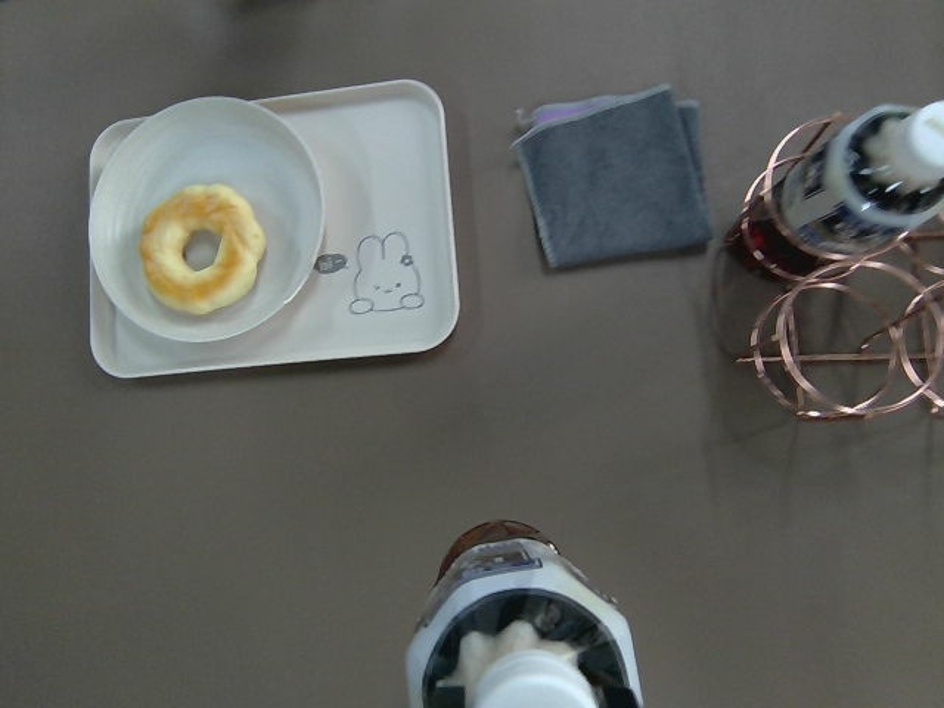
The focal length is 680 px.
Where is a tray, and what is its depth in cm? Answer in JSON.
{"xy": [375, 136], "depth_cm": 55.5}
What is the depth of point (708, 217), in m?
0.510
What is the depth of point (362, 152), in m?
0.555
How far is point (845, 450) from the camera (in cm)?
47.9
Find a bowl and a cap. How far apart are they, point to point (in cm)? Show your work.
Bowl: at (217, 139), depth ~ 57.0 cm
Cap: at (916, 155), depth ~ 29.3 cm
Offset in the image plane ~ 41.6 cm
Depth offset = 57.0 - 29.3 = 27.7 cm
Total distance = sqrt(offset in the image plane**2 + depth offset**2) = sqrt(41.6**2 + 27.7**2) = 50.0 cm
